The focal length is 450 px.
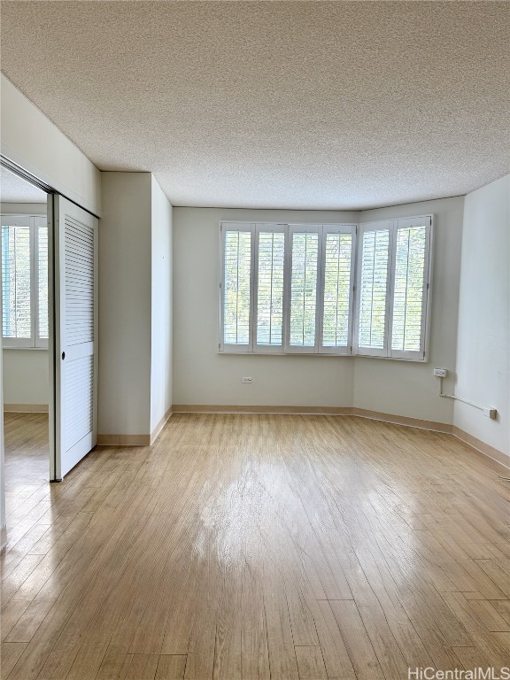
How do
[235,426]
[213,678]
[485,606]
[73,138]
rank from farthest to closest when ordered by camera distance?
[235,426]
[73,138]
[485,606]
[213,678]

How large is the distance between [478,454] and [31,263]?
5641 mm

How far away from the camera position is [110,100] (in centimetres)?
275

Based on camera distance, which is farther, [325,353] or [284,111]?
[325,353]

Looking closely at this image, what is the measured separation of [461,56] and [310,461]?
128 inches

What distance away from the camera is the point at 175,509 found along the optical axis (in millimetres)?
3105

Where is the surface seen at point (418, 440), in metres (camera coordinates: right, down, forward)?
(1.80, 1.11, 4.92)

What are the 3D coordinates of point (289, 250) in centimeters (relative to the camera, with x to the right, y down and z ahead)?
(46, -118, 588)

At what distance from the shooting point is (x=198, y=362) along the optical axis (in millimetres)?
5996

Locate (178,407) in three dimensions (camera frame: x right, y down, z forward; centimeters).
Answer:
(-103, 91, 602)

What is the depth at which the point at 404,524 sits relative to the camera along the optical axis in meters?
2.93

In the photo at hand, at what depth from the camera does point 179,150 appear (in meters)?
3.64

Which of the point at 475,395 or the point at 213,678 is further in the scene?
the point at 475,395

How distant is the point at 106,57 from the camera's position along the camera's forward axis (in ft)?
7.40

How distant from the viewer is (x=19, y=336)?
5781 mm

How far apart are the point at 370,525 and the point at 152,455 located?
7.12ft

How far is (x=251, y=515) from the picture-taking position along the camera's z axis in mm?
3033

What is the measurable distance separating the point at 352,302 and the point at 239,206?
6.36 feet

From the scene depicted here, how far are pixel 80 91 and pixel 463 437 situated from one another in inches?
188

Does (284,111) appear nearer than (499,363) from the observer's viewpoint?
Yes

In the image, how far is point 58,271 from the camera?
3494 mm

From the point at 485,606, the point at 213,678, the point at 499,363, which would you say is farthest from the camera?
the point at 499,363

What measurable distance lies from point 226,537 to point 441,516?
4.91 ft
